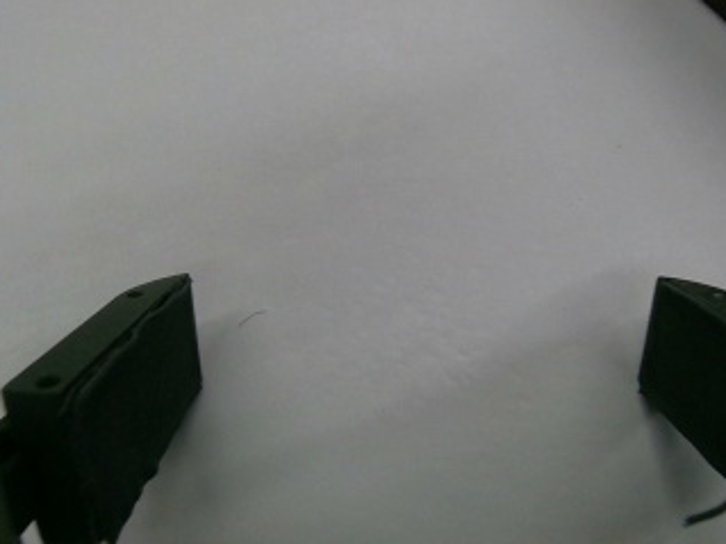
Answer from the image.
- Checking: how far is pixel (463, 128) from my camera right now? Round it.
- 12 centimeters
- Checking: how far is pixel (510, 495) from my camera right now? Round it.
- 9 centimeters
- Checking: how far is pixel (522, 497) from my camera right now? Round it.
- 9 centimeters
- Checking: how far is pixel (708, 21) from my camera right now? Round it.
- 13 centimeters
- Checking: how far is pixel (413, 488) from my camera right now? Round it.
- 9 centimeters
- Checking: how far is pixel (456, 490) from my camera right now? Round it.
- 9 centimeters
